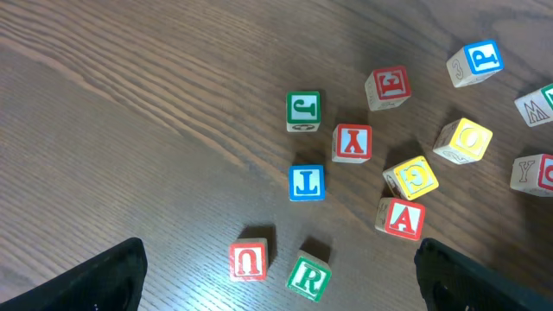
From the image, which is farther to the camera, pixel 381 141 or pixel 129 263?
pixel 381 141

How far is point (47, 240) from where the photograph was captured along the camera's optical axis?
272 millimetres

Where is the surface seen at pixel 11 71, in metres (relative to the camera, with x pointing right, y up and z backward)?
(-0.289, 0.092, -0.301)

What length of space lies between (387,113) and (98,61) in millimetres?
309

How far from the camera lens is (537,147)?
0.878ft

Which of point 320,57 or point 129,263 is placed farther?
point 320,57

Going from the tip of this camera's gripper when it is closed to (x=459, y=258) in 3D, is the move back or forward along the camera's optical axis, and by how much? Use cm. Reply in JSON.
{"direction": "back", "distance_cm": 1.8}

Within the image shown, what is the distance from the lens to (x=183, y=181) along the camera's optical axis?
276mm

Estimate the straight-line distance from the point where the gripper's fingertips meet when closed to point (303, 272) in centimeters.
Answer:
15.1

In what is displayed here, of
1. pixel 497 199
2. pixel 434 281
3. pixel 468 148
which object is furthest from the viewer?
pixel 497 199

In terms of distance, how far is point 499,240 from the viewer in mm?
256

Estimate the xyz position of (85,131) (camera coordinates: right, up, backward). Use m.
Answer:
(-0.199, 0.025, -0.288)

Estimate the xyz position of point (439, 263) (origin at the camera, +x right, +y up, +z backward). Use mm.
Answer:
(46, -31, -80)

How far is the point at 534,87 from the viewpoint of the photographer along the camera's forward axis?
0.907 ft

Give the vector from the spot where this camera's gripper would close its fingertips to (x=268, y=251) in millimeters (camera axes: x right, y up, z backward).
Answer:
(-9, -56, -168)

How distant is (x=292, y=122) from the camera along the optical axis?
0.819 ft

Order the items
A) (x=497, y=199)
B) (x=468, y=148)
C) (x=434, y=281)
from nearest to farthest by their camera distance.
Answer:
(x=434, y=281) < (x=468, y=148) < (x=497, y=199)

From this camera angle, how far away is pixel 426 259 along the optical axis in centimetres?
8.7

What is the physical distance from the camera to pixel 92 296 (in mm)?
72

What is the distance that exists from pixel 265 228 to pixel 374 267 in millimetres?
107

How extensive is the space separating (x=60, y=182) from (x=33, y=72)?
0.418ft

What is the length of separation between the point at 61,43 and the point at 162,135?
0.159 meters

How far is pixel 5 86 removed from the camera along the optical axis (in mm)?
299

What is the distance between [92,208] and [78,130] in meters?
0.083

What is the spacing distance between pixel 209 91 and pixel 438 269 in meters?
0.259

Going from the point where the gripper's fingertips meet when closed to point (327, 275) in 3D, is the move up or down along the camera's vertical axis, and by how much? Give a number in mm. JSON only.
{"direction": "down", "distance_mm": 64}

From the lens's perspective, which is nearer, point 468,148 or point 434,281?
point 434,281
